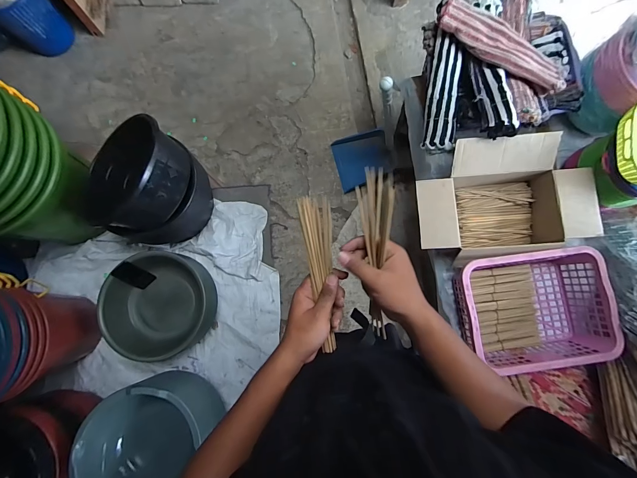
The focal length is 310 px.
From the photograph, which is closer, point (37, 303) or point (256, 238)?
point (37, 303)

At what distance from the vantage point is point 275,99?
1.526m

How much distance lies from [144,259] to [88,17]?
118.1 cm

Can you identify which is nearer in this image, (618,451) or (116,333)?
(618,451)

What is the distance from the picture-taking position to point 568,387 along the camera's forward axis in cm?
84.7

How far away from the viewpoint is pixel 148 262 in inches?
48.12

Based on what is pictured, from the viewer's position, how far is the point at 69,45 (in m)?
1.553

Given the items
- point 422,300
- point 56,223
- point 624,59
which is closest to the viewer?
point 422,300

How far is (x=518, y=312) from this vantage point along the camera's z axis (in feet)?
3.128

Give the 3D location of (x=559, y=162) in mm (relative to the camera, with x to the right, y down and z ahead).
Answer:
(796, -251, 1035)

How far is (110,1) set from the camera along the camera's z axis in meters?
1.502

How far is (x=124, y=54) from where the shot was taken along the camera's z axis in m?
1.560

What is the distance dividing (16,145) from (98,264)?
24.31 inches

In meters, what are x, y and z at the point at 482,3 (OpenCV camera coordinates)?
(0.451, -0.646, 0.861)

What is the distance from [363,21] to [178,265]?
58.70 inches

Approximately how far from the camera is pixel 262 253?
138.5 cm

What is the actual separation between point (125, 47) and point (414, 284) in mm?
1880

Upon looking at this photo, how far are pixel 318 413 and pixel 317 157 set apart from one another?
1.274 m

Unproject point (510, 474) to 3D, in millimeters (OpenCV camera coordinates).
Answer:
(156, 192, 255)

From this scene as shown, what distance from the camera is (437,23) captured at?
2.823 feet

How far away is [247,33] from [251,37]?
0.110ft

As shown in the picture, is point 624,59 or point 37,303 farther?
point 37,303

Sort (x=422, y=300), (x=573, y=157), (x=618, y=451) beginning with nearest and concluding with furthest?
(x=422, y=300) → (x=618, y=451) → (x=573, y=157)
